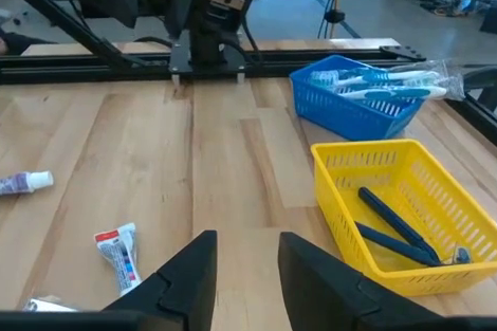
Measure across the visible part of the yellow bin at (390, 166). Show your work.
Actual size ≈ 16.4 cm
Edges: (328, 144), (463, 288)
Apparent size = sqrt((463 - 328)^2 + (288 - 144)^2) = 197 px
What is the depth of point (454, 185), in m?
0.295
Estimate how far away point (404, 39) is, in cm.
307.3
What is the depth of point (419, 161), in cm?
33.6
